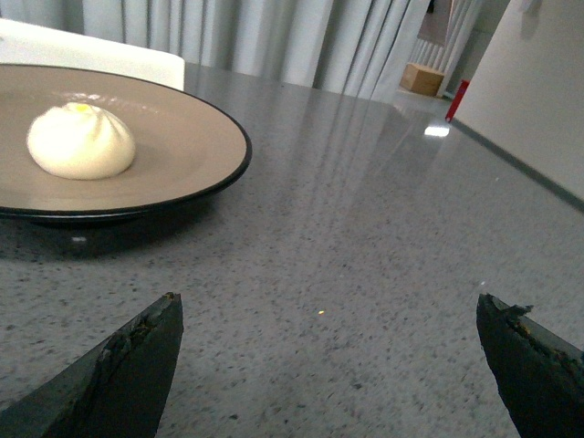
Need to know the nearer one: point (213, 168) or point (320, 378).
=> Point (320, 378)
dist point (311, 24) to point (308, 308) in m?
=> 0.596 m
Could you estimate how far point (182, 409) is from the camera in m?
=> 0.147 m
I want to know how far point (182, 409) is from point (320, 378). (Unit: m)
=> 0.064 m
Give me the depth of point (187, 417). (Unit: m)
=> 0.144 m
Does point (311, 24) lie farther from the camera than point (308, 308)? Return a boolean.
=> True
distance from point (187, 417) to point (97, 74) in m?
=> 0.289 m
